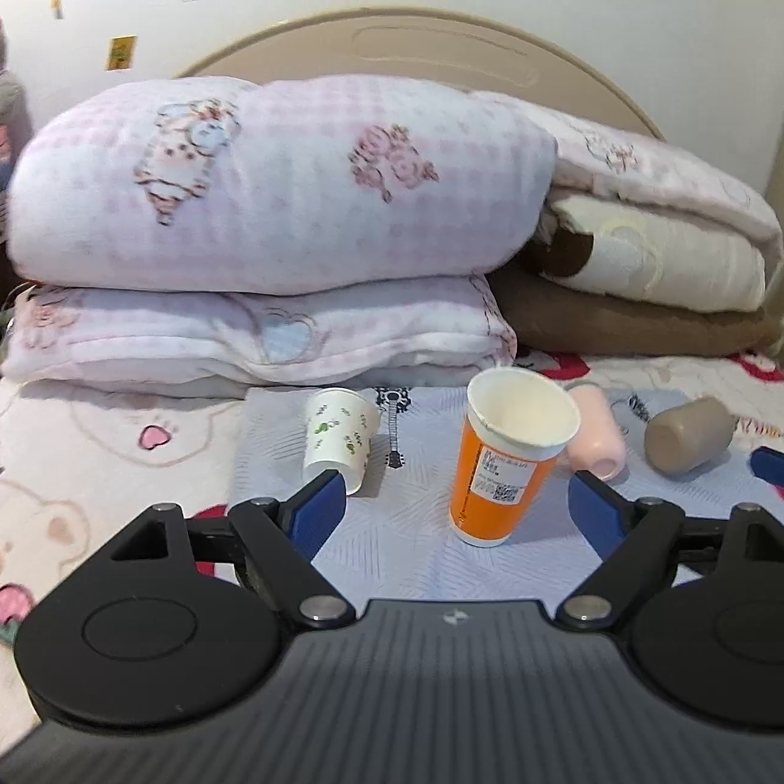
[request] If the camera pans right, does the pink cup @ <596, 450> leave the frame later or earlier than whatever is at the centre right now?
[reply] later
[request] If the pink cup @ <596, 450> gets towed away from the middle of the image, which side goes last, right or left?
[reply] left
